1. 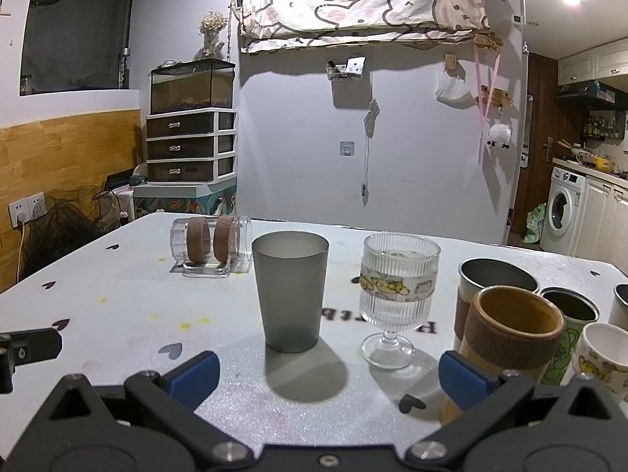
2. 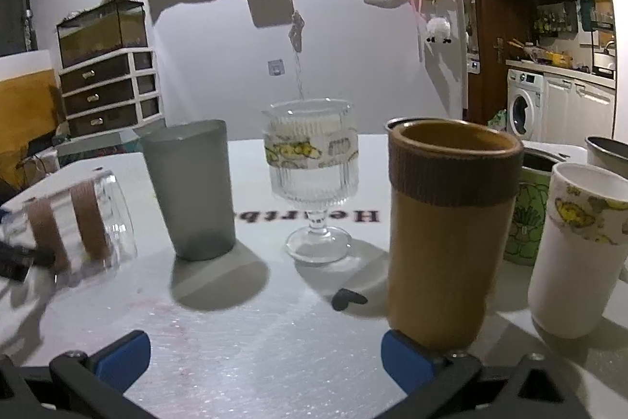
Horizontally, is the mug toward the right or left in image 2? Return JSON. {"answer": "left"}
